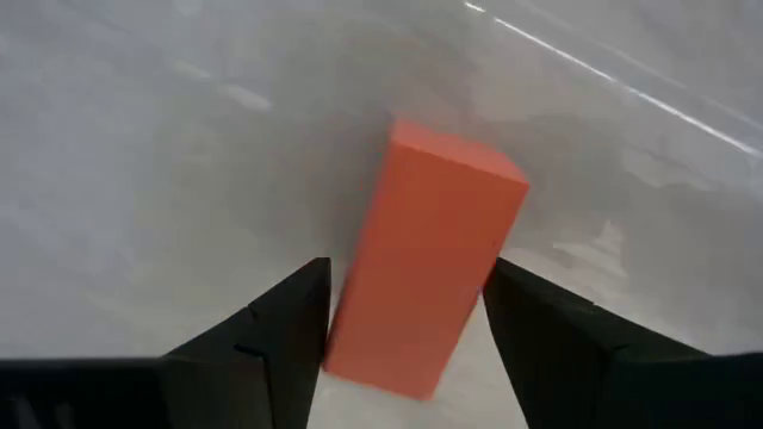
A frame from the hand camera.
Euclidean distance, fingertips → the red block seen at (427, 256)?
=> My estimate: 29 mm.
